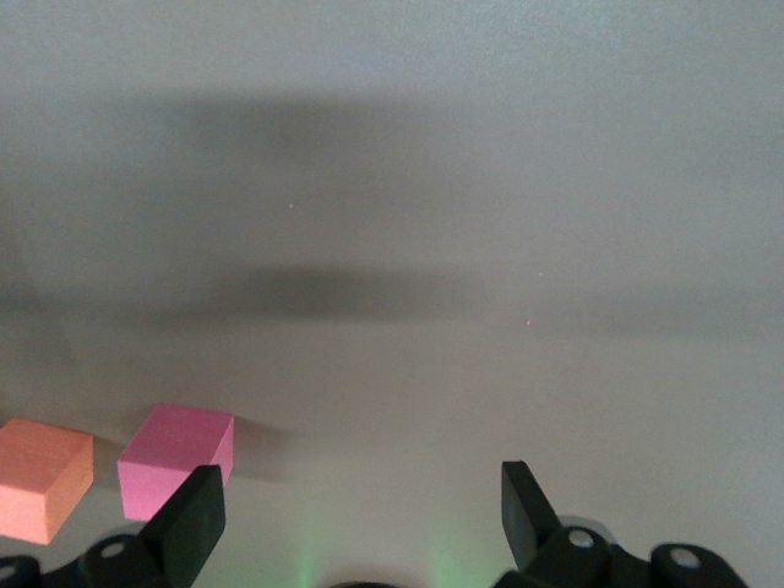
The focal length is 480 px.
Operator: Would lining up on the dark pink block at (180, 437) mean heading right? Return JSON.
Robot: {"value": false}
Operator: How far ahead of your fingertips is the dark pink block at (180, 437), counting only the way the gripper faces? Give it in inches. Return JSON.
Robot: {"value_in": 7}
